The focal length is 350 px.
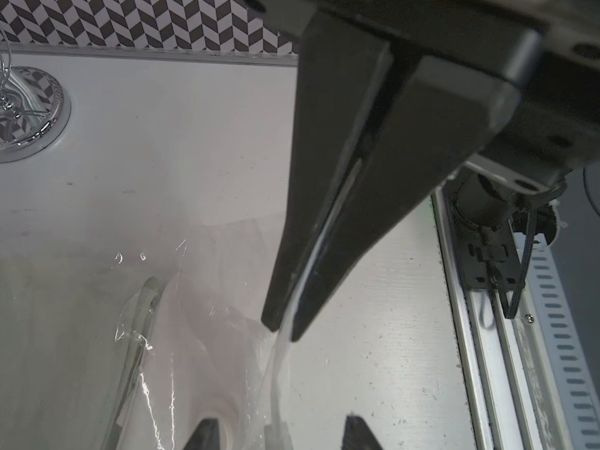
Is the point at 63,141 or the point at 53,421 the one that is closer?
the point at 53,421

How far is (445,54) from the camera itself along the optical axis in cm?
6.7

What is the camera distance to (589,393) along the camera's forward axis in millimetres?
383

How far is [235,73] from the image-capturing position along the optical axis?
0.505m

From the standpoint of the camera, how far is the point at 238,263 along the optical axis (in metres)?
0.389

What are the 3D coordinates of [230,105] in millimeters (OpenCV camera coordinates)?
(-100, -160, 481)

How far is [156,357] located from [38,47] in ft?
1.627

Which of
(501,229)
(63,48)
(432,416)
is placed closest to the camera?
(432,416)

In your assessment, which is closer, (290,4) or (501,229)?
(290,4)

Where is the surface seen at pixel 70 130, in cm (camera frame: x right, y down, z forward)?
(-31.4, -12.1, 43.0)

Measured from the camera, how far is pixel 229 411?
0.327 meters

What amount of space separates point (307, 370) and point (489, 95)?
1.082ft

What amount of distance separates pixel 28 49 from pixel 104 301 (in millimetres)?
424

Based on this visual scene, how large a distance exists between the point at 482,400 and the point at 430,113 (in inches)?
14.77

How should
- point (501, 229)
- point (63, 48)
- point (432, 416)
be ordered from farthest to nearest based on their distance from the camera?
point (63, 48) → point (501, 229) → point (432, 416)

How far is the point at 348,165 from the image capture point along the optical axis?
84 mm

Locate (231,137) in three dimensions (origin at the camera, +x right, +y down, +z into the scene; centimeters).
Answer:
(-9.4, -11.0, 45.9)

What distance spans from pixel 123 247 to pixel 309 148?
0.360 metres

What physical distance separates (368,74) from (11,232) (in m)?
0.459

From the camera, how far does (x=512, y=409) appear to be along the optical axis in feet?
1.208

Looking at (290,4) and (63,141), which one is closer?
(290,4)

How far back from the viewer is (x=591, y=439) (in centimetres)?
36.5

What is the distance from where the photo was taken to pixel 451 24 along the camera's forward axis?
0.066m
